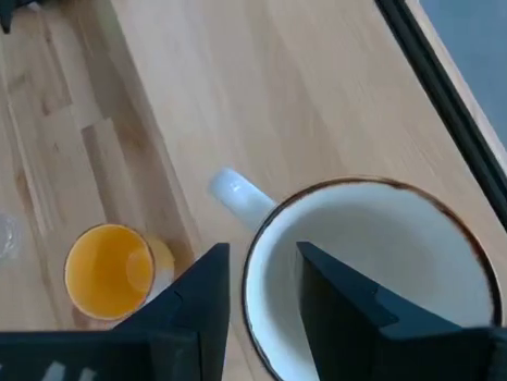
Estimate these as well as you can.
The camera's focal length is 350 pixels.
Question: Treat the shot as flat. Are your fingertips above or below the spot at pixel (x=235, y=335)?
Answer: In the shot, the fingertips are above the spot at pixel (x=235, y=335).

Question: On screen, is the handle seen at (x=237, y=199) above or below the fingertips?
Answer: In the photo, the handle seen at (x=237, y=199) is above the fingertips.

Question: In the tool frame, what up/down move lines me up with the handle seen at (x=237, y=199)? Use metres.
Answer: Go 0.037 metres down.

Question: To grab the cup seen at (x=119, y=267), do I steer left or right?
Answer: It's left for the cup seen at (x=119, y=267).

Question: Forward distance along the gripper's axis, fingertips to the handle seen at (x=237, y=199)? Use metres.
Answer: 0.143 metres more.

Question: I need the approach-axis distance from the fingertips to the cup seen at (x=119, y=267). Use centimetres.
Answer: 24.3 centimetres forward.

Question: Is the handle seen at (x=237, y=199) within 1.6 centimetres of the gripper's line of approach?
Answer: no

